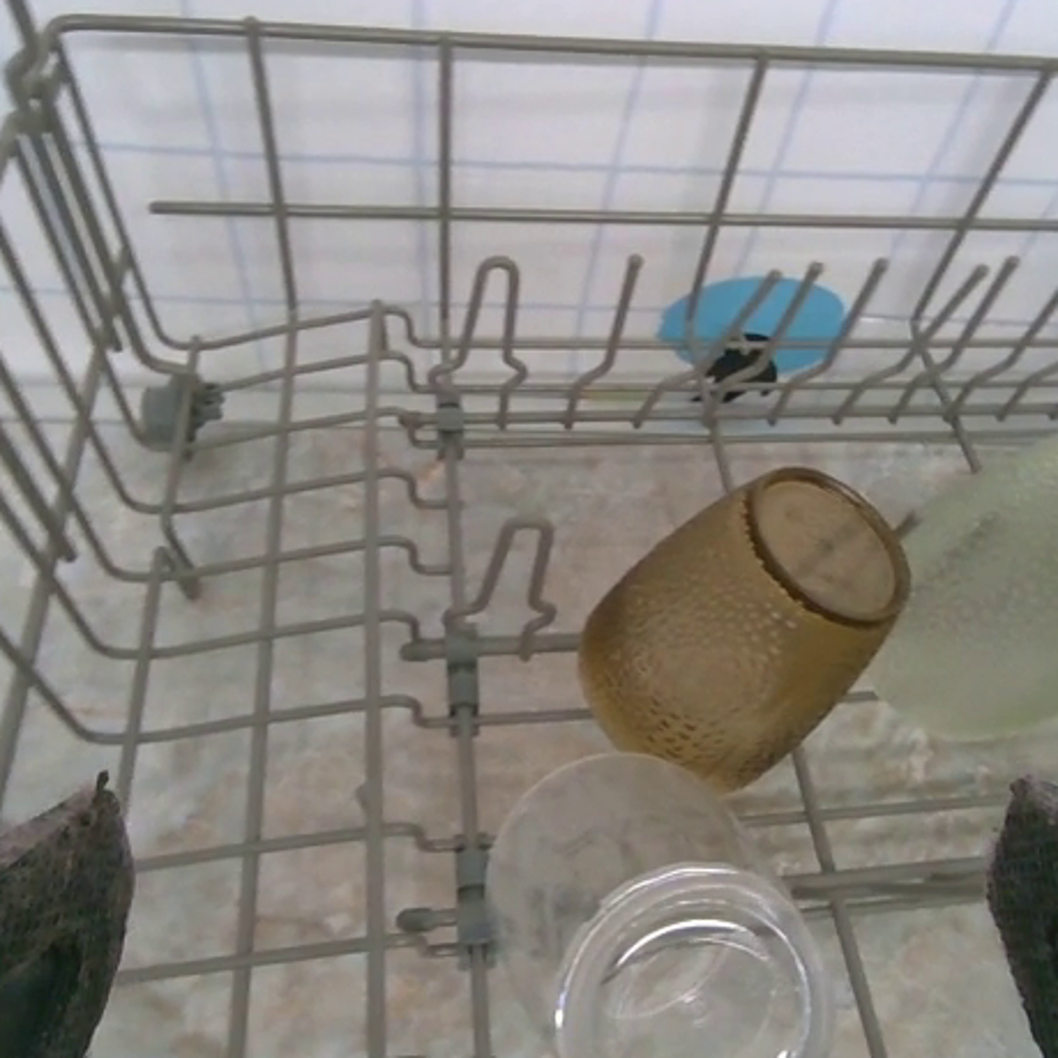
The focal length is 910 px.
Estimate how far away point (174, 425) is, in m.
0.36
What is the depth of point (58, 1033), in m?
0.08
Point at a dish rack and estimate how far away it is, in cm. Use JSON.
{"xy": [932, 360], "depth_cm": 42.2}
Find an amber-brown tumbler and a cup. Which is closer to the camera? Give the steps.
Amber-brown tumbler: at (722, 648), depth ≈ 22.8 cm
Cup: at (655, 953), depth ≈ 17.8 cm
Compare the depths: 17.8 < 22.8
Answer: cup
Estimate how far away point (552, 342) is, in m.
0.42
